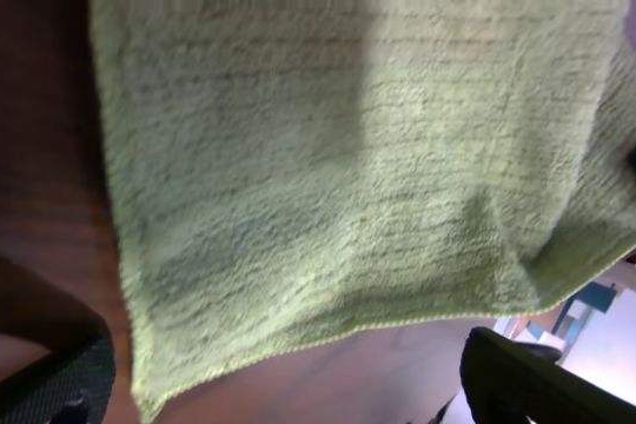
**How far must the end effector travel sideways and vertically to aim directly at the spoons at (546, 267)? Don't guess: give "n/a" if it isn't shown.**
n/a

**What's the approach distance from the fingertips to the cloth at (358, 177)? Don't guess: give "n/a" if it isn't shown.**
6.2 centimetres more.

